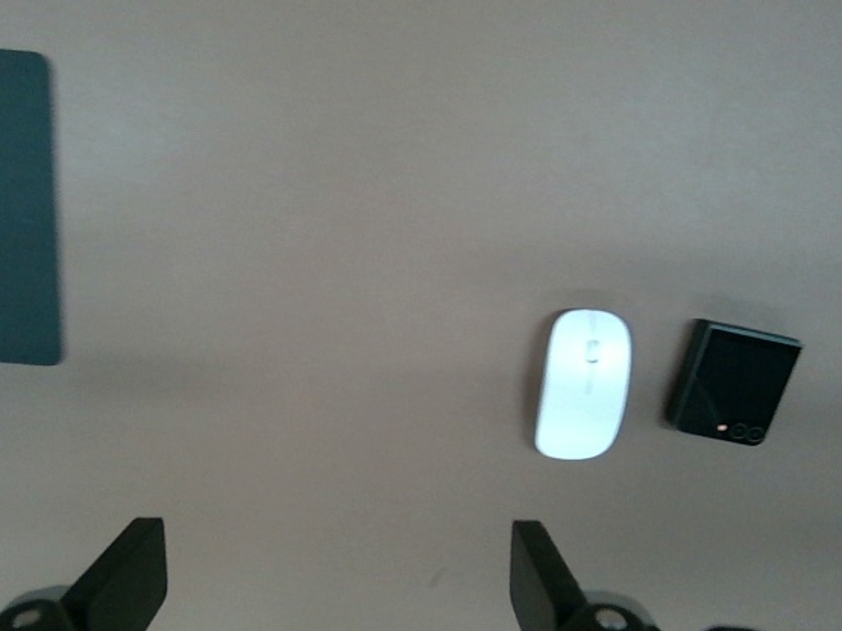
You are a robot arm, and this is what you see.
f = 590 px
(1) gripper-frame offset to the mouse at (583,382) (m)?
Solution: 0.153 m to the right, 0.005 m up, 0.240 m forward
(2) Teleop check: in the wrist view, should I jog up or down to line up with the phone at (736,379), and how far (m)?
Solution: 0.004 m up
(3) what is distance of the phone at (736,379) to the camera
[m]
Solution: 0.416 m
(4) If you want to line up with the phone at (736,379), is it a left or a right move?
Solution: right
